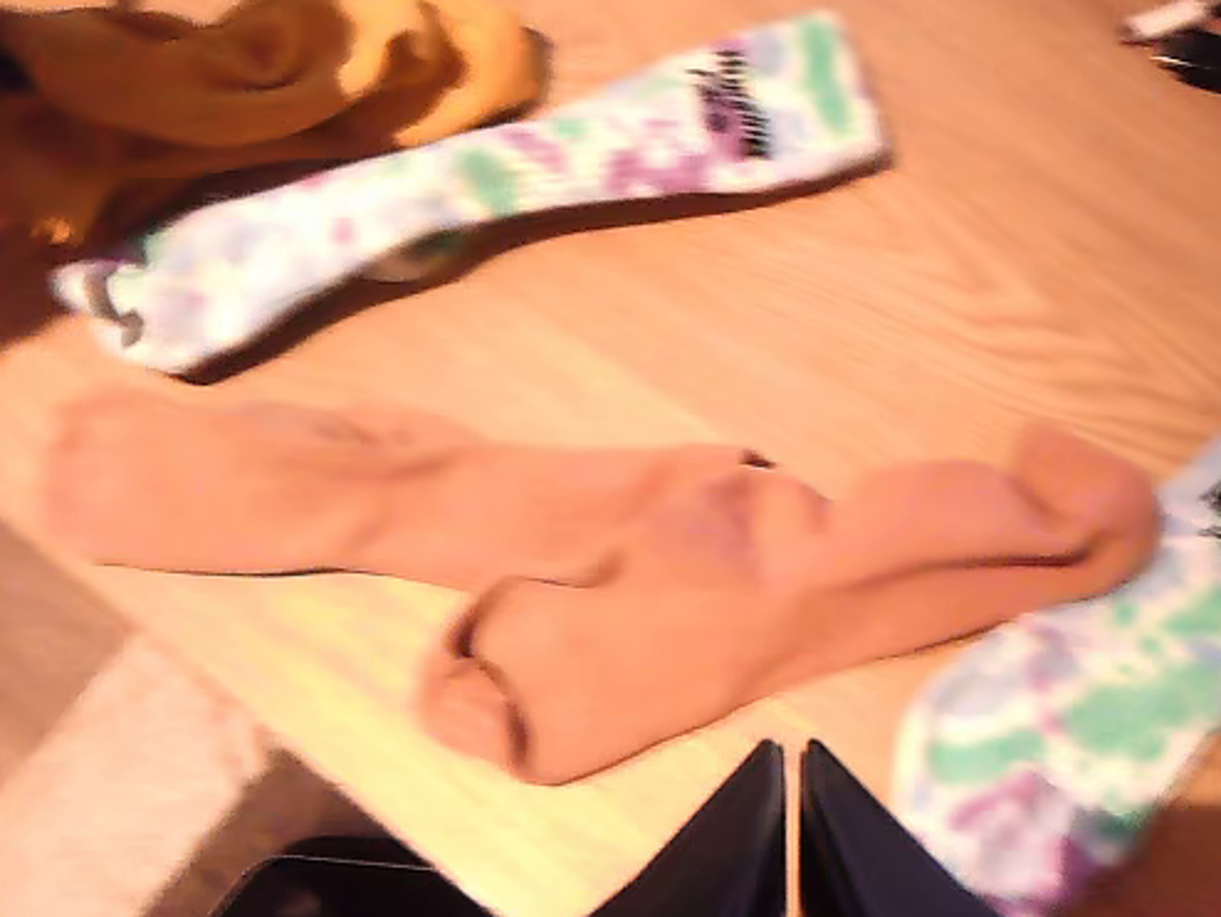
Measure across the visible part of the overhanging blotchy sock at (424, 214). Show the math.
Physical size ~ 29.3 cm
Edge pixels: (92, 315), (861, 82)
Size in the image = sqrt((861 - 92)**2 + (315 - 82)**2) = 804 px
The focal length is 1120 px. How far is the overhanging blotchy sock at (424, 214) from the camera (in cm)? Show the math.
Distance from the camera = focal length * physical size / size in the image = 1120 * 29.3 / 804 = 40.8 cm
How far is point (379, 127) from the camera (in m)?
0.435
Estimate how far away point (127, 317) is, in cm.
39.8
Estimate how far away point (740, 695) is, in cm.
37.7
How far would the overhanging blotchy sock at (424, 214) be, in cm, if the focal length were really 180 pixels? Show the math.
Distance from the camera = focal length * physical size / size in the image = 180 * 29.3 / 804 = 6.6 cm
